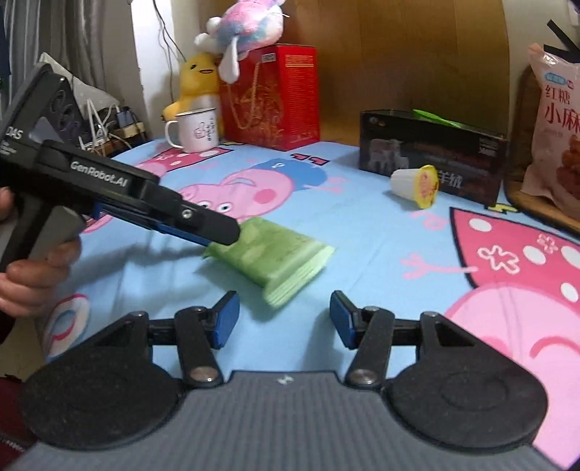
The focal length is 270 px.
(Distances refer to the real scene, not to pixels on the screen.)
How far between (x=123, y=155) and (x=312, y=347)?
0.620m

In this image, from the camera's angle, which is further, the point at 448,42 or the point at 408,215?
the point at 448,42

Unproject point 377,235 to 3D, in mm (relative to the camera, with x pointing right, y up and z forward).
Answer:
(81, -1, 226)

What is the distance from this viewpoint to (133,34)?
0.559 meters

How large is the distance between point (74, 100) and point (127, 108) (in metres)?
0.194

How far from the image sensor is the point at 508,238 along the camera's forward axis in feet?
0.649

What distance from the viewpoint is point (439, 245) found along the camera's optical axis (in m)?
0.204

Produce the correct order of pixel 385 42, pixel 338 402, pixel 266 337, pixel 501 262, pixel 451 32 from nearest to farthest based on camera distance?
pixel 338 402
pixel 266 337
pixel 501 262
pixel 451 32
pixel 385 42

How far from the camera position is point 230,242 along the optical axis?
164mm

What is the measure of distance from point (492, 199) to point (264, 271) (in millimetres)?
279

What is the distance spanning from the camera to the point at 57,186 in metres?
0.102

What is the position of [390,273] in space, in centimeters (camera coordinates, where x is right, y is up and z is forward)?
(7.8, -2.9, 18.6)

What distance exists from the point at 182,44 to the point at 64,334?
34.04 inches

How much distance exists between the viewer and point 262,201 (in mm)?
300

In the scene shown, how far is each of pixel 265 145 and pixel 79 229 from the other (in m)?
0.421

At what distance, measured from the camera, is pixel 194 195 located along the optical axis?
0.330 meters

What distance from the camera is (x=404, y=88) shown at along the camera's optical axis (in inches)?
15.28

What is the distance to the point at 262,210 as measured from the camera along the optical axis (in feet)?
0.925

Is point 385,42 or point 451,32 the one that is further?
point 385,42

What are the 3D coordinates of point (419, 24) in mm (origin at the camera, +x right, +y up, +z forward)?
(218, 340, 297)

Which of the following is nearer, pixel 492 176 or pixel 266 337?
pixel 266 337

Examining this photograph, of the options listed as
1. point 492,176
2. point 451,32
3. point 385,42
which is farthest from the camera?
point 385,42

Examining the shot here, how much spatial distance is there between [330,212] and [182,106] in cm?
47.2
